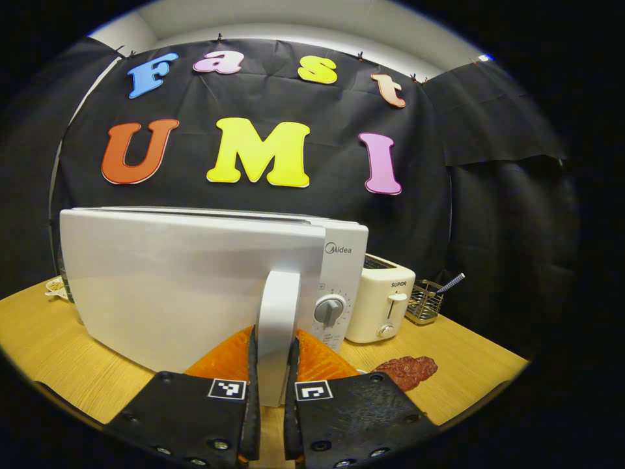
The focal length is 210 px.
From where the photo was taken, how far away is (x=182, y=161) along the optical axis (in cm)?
55.4

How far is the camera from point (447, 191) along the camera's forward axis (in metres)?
0.820

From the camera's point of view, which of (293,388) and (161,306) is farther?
(161,306)

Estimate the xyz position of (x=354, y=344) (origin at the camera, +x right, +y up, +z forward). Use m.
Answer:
(0.085, -0.225, 0.327)

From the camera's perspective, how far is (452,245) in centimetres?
80.1

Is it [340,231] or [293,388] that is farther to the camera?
[340,231]

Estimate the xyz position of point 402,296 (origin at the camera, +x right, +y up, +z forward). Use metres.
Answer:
(0.155, -0.114, 0.315)

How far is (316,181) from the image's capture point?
0.692m

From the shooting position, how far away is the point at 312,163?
0.693m

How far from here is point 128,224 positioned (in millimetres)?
113

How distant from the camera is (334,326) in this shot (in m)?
0.250

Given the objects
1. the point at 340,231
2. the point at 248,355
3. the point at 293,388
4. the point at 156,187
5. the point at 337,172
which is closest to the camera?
the point at 293,388

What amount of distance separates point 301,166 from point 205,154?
335mm

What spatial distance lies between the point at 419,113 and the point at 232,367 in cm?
124.3

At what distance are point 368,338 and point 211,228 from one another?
0.337m

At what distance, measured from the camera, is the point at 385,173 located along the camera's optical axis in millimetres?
750

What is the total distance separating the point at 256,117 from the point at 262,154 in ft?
0.596
